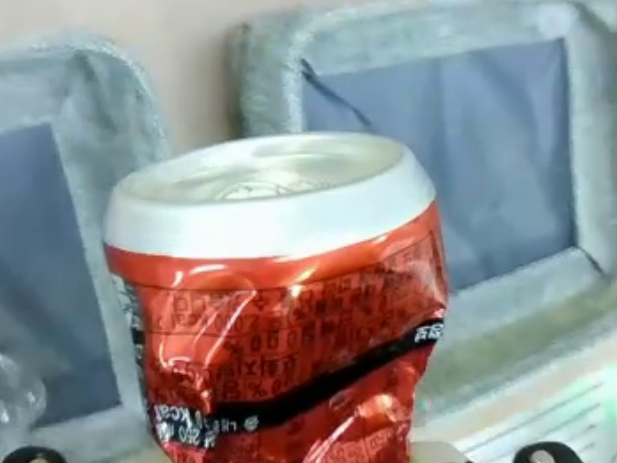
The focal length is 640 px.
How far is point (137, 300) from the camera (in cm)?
10.3
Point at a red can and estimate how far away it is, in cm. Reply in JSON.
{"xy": [277, 318], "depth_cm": 9.6}
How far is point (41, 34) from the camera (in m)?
0.301
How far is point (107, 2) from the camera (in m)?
0.310
